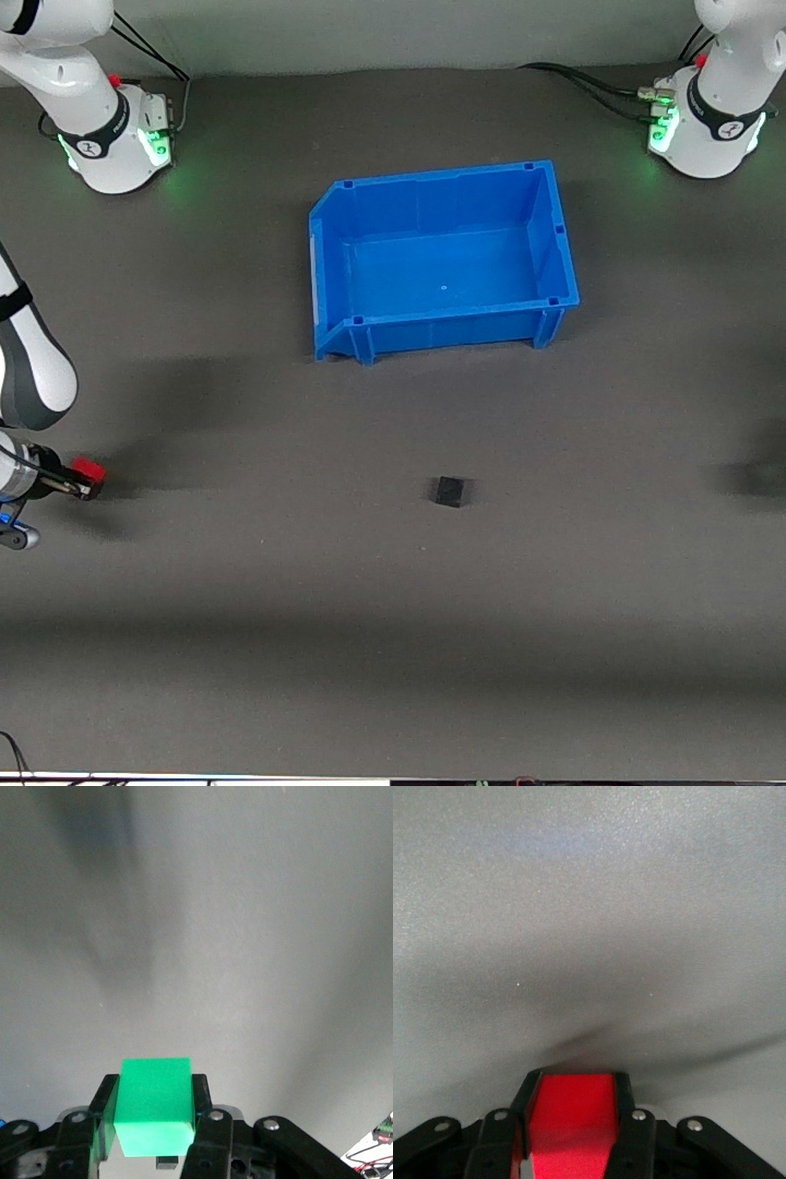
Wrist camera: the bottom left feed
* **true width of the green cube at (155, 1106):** 34 mm
